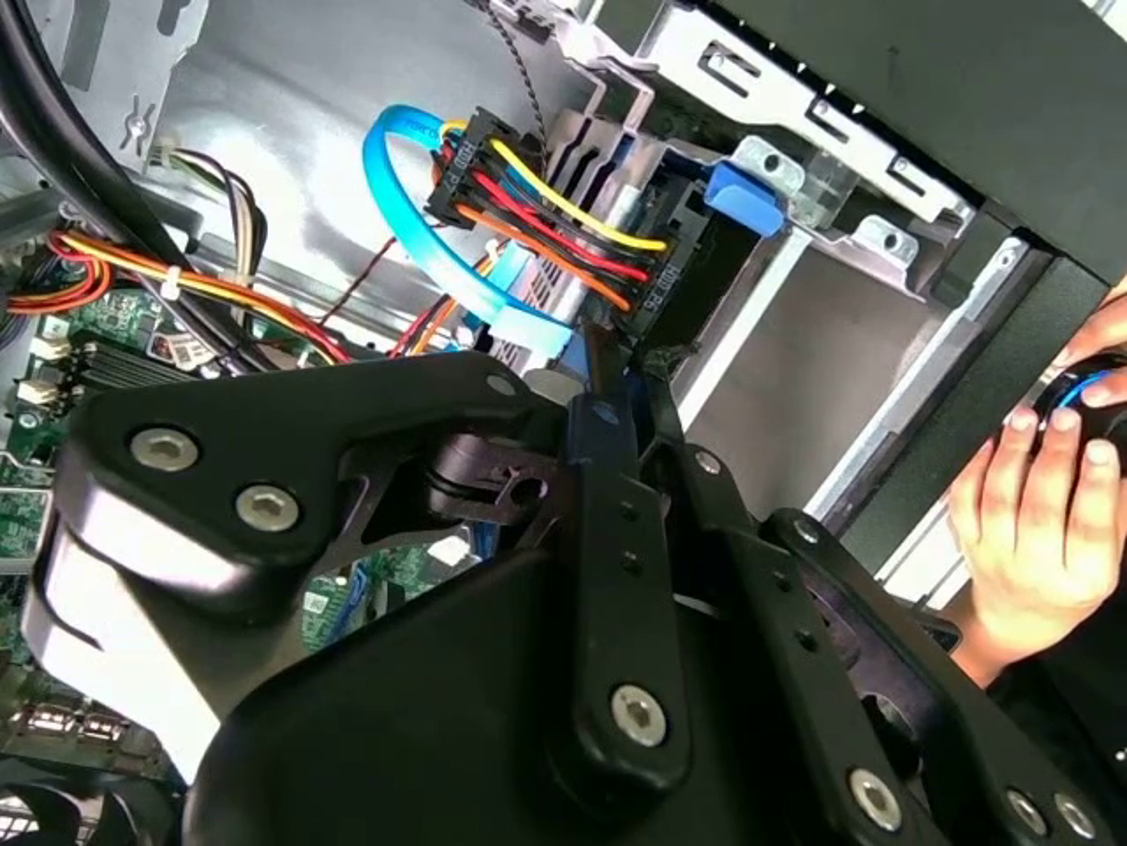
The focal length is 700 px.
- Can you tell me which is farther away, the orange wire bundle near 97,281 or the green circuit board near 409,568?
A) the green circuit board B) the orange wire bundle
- A) the green circuit board
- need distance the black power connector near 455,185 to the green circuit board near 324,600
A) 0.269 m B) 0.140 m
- A) 0.269 m
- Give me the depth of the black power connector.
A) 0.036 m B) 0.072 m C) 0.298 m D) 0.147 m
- D) 0.147 m
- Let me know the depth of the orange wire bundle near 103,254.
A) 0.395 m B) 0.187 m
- B) 0.187 m
